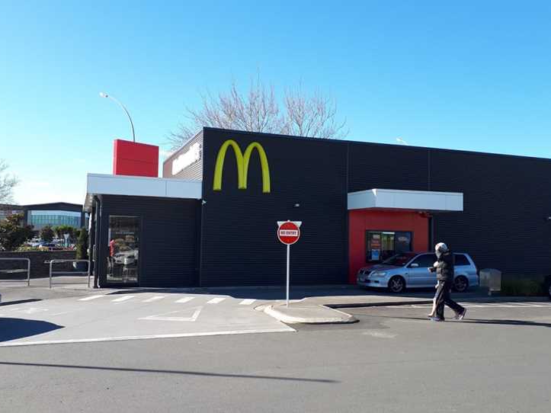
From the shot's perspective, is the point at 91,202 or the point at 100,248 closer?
the point at 100,248

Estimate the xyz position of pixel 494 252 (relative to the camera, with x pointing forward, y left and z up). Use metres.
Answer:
(25.06, -10.14, -2.14)

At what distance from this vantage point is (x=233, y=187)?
20824 millimetres

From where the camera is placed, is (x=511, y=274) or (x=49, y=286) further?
(x=511, y=274)

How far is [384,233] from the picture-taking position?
23097 mm

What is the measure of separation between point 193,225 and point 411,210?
370 inches

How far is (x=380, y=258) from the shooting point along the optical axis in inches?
908

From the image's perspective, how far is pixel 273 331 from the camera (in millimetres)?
11048

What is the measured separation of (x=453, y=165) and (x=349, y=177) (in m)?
5.40

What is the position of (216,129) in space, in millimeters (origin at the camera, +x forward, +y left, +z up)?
(20643, 2259, 2977)

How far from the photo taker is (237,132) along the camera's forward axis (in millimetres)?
21028

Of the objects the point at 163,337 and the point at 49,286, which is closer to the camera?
the point at 163,337

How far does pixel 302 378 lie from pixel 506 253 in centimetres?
2104

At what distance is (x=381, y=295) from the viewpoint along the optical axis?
1813 cm

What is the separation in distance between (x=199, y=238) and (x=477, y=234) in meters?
12.9

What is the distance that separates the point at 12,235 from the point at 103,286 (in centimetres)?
1640

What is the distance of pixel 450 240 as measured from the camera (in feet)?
79.1

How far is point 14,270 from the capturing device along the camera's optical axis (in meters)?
22.5

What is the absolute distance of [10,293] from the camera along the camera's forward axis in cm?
1704

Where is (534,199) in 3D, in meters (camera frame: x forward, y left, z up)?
(26.08, -12.49, 0.35)

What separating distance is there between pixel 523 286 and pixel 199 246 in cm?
1170

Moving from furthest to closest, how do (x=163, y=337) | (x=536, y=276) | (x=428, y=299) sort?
(x=536, y=276) → (x=428, y=299) → (x=163, y=337)

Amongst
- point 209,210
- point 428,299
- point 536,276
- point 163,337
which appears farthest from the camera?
point 536,276
